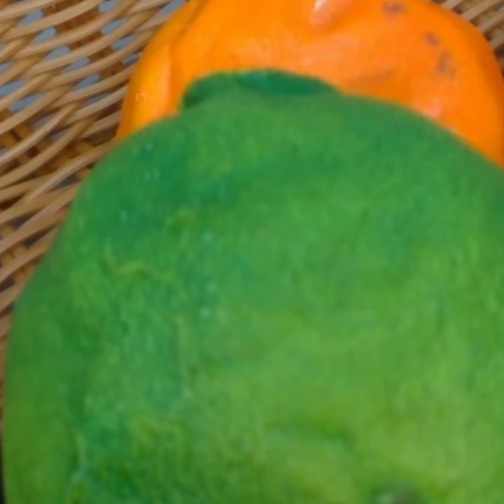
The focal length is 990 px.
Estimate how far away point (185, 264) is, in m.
0.082
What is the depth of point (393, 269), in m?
0.082
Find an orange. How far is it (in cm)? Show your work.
Pixel: (341, 33)
Endpoints: (152, 41), (501, 74)
Size in the image = sqrt((501 - 152)^2 + (74 - 41)^2) = 351 px
Actual size: about 6.7 cm
Depth = focal length * actual size / size in the image = 990 * 6.7 / 351 = 18.9 cm
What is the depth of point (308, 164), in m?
0.087
